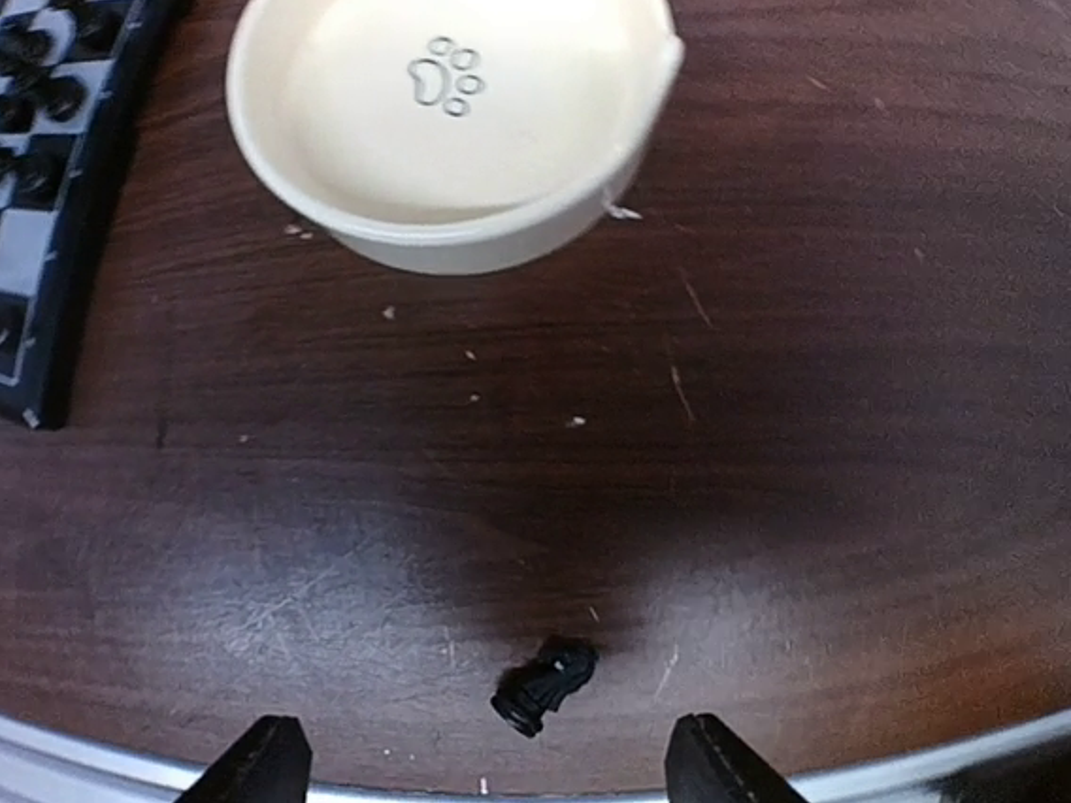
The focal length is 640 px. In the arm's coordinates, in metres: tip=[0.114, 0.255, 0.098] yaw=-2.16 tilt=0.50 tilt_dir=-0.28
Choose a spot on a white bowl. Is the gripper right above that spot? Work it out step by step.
White bowl: at (453, 115)
Going straight down, the gripper lands at: (535, 617)
Gap right in the image ~ -0.019 m
Gap up in the image ~ 0.149 m
Image right, in the arm's axes = (cos(yaw), sin(yaw)) = (cos(-2.16), sin(-2.16)) = (-0.556, -0.831)
Image up, in the arm's axes = (-sin(yaw), cos(yaw)) = (0.831, -0.556)
Move = gap right * image right + gap up * image up = -0.019 * (-0.556, -0.831) + 0.149 * (0.831, -0.556) = (0.134, -0.067) m
Target = tip + move = (0.114, 0.255) + (0.134, -0.067) = (0.248, 0.188) m
Distance to move = sqrt(0.134**2 + (-0.067)**2) = 0.150 m
Lined up (within 0.02 m)? 0.150 >= 0.02, so no
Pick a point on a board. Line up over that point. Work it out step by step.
Board: at (42, 240)
Going straight down, the gripper lands at: (535, 617)
Gap right in the image ~ -0.171 m
Gap up in the image ~ 0.126 m
Image right, in the arm's axes = (cos(yaw), sin(yaw)) = (cos(-2.16), sin(-2.16)) = (-0.556, -0.831)
Image up, in the arm's axes = (-sin(yaw), cos(yaw)) = (0.831, -0.556)
Move = gap right * image right + gap up * image up = -0.171 * (-0.556, -0.831) + 0.126 * (0.831, -0.556) = (0.200, 0.072) m
Target = tip + move = (0.114, 0.255) + (0.200, 0.072) = (0.314, 0.327) m
Distance to move = sqrt(0.200**2 + 0.072**2) = 0.213 m
Lined up before the move (within 0.02 m)? 0.213 >= 0.02, so no
